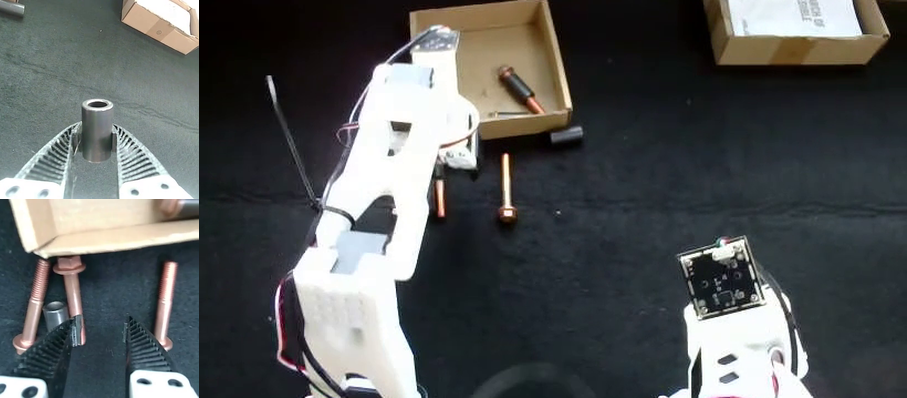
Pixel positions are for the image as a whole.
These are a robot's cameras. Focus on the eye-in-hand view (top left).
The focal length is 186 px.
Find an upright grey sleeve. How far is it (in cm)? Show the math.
Pixel: (97, 129)
Opposite edges: (82, 130), (111, 131)
Size in the image = sqrt((111 - 82)^2 + (131 - 130)^2) = 29 px
Real size ≈ 1.9 cm
Distance = focal length * real size / size in the image = 186 * 1.9 / 29 = 12.2 cm
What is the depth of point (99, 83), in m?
0.299
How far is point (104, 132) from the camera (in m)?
0.118
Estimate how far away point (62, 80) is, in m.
0.269
